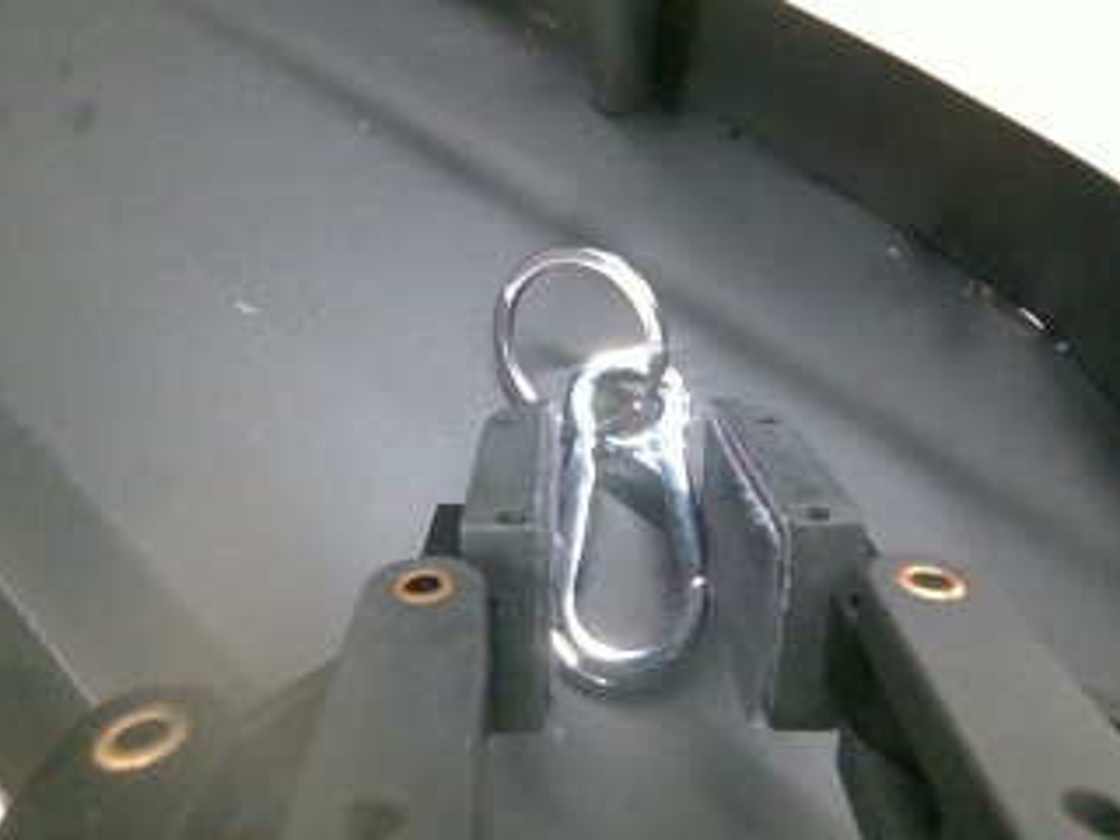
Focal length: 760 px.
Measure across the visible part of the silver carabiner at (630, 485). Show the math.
Actual size: about 4.7 cm
Edges: (630, 351), (630, 684)
Size in the image = 684 - 351 = 333 px
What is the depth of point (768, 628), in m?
0.076
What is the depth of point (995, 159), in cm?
12.2
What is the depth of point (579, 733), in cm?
10.4
